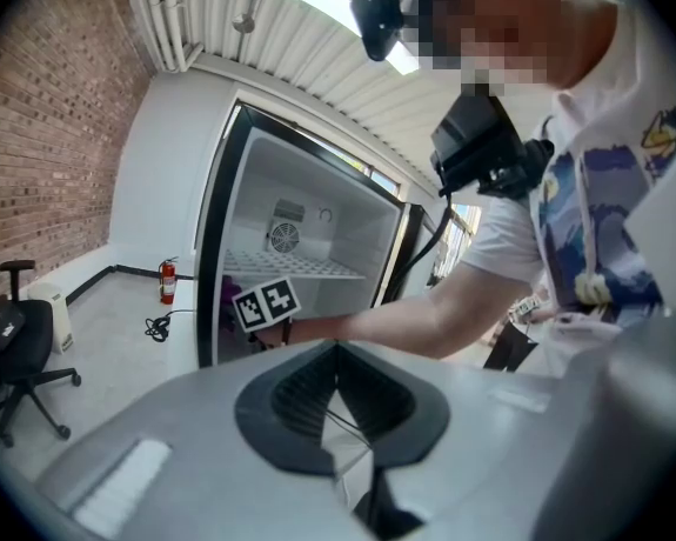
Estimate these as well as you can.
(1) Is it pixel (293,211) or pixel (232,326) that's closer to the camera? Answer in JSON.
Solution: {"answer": "pixel (232,326)"}
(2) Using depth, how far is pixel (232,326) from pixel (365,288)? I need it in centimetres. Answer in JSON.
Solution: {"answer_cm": 31.2}
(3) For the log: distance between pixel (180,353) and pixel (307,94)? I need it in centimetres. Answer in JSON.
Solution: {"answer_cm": 279.7}
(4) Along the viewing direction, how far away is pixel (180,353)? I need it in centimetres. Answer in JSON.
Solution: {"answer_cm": 29.5}
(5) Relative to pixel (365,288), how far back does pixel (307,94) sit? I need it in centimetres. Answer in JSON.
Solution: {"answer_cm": 120.7}
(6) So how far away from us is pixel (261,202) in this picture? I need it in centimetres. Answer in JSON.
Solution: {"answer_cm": 34.8}
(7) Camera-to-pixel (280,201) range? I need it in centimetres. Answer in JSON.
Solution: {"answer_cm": 37.5}
